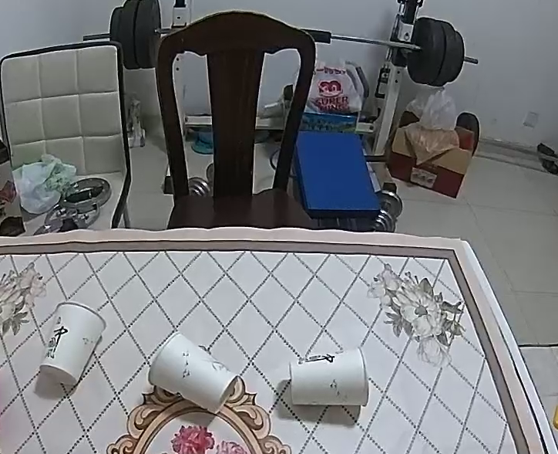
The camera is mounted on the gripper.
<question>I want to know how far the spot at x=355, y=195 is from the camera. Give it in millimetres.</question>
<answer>I'd estimate 1811 millimetres.</answer>
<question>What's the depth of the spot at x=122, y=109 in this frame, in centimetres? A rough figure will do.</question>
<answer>I'd say 137 centimetres.</answer>
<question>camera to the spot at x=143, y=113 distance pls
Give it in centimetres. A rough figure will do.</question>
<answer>Somewhere near 246 centimetres.</answer>
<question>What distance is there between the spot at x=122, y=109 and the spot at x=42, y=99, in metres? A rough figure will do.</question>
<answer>About 0.26 metres, straight-line.</answer>
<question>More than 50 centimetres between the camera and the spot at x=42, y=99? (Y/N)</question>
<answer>Y</answer>
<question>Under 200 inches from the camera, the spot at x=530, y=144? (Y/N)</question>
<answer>Y</answer>
